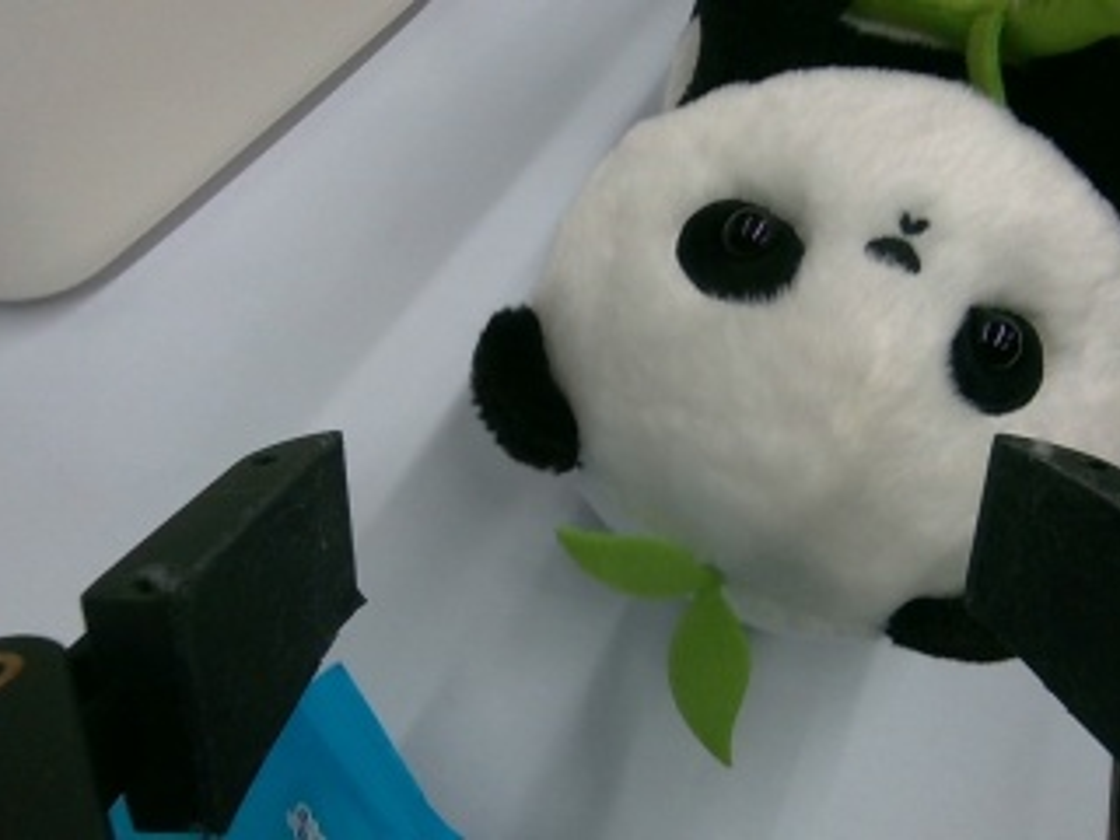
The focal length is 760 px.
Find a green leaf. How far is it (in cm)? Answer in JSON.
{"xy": [705, 656], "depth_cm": 15.6}
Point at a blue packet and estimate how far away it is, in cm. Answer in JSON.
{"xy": [334, 792], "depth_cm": 14.4}
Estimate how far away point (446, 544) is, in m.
0.212
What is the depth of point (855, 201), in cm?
13.6
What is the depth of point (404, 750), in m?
0.185
